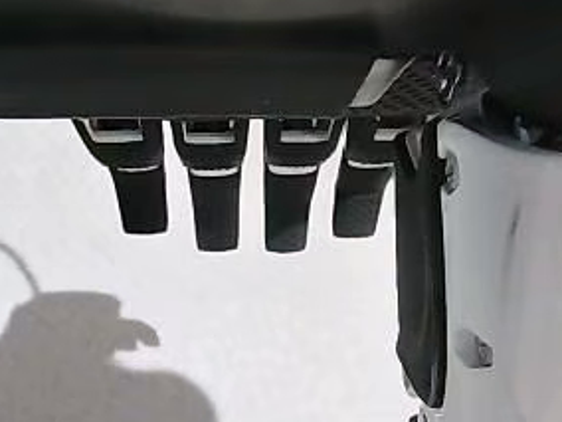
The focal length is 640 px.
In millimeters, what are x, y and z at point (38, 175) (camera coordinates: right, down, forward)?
(-217, -31, 575)

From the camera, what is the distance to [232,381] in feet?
1.928

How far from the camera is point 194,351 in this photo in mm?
582

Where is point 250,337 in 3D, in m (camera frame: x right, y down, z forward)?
(-0.030, 0.123, 0.609)

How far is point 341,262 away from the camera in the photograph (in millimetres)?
676

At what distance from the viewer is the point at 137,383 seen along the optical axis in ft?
1.809

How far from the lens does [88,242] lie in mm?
574

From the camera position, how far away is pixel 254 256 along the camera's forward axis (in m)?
0.638

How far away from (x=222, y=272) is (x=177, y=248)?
5.0 centimetres

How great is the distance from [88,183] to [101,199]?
1.9 centimetres

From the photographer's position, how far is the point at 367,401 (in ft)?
2.098

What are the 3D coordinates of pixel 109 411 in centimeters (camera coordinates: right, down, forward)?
(-14.8, 17.2, 53.4)

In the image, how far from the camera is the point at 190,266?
0.607 meters

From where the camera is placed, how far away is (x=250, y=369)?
59.9 centimetres
